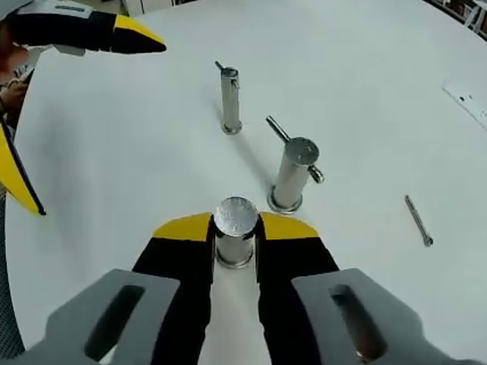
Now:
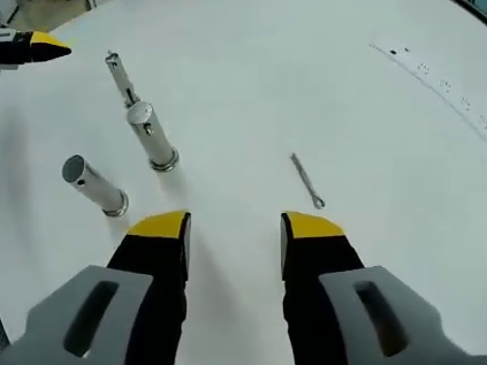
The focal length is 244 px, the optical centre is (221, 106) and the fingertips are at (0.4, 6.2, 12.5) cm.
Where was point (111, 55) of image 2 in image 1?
[226, 70]
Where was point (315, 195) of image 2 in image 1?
[424, 233]
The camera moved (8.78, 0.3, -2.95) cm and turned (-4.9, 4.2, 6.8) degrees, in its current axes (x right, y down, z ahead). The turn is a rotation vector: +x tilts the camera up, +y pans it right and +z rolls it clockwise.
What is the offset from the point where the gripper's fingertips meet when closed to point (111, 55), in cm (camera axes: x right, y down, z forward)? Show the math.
Same point in image 1: (226, 70)
Lens distortion: too large to triangulate
Depth by eye ≈ 20.7 cm
Right of the camera ≈ -10.3 cm
Down from the camera ≈ -4.7 cm
Offset = (right, down, depth) − fingertips = (-10.3, -4.7, 20.7) − (0.4, 6.2, 12.5) = (-10.7, -10.9, 8.2) cm
Between the fingers? no
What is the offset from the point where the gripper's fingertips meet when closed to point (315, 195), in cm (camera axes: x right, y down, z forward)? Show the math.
Same point in image 1: (424, 233)
Lens distortion: too large to triangulate
Depth by eye ≈ 17.1 cm
Right of the camera ≈ 7.2 cm
Down from the camera ≈ 6.9 cm
Offset = (right, down, depth) − fingertips = (7.2, 6.9, 17.1) − (0.4, 6.2, 12.5) = (6.8, 0.7, 4.6) cm
Between the fingers? no
